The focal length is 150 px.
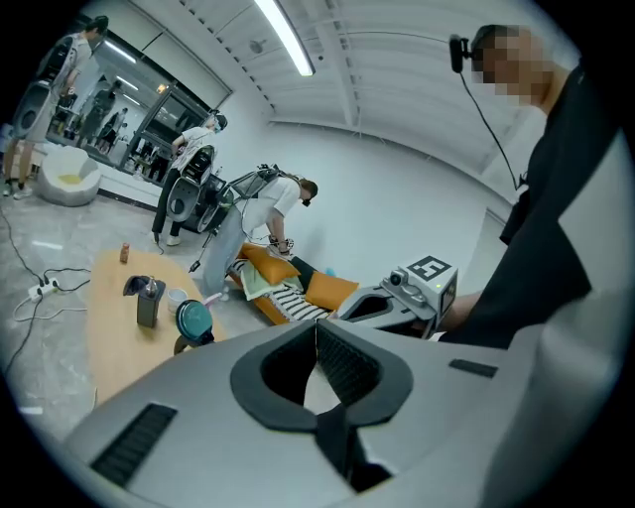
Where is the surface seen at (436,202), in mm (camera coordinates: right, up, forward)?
(1379, 555, 1415)

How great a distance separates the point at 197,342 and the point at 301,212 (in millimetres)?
1865

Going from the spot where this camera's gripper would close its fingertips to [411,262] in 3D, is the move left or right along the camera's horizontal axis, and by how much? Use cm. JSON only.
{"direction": "right", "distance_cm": 15.3}

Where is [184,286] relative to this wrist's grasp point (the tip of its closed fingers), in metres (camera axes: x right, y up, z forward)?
(-0.654, -0.120, 0.468)

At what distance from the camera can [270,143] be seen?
7.678 ft

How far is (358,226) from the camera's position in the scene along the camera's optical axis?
1696 mm

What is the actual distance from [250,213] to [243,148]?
7.001ft

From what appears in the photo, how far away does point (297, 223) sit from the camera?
6.448 feet

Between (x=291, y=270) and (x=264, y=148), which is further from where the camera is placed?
(x=264, y=148)

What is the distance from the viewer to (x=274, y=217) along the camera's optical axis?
1152mm

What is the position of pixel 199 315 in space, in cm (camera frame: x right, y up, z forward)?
(-24.3, -13.4, 25.2)

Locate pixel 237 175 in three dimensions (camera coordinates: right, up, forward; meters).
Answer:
(-1.408, 1.354, 2.323)

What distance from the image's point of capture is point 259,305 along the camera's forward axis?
1262 mm

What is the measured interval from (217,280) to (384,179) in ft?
6.894

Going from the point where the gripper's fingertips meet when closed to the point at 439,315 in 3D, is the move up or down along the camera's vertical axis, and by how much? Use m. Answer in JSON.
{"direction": "down", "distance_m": 0.040}

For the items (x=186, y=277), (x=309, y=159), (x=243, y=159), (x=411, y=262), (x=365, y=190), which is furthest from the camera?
(x=243, y=159)

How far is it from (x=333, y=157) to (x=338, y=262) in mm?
1466

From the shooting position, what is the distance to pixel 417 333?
0.610 ft

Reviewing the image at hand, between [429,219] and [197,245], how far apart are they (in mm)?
2961

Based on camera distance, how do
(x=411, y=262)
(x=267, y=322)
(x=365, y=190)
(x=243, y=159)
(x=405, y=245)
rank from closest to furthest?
(x=411, y=262) → (x=267, y=322) → (x=405, y=245) → (x=365, y=190) → (x=243, y=159)

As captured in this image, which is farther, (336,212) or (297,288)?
(336,212)

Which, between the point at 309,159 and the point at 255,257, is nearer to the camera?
the point at 255,257

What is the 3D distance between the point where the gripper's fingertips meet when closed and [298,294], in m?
1.462

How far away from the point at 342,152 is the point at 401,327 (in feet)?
7.441

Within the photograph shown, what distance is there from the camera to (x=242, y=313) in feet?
4.182

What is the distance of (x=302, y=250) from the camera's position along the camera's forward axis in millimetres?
1897

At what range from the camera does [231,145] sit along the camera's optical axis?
2054 millimetres
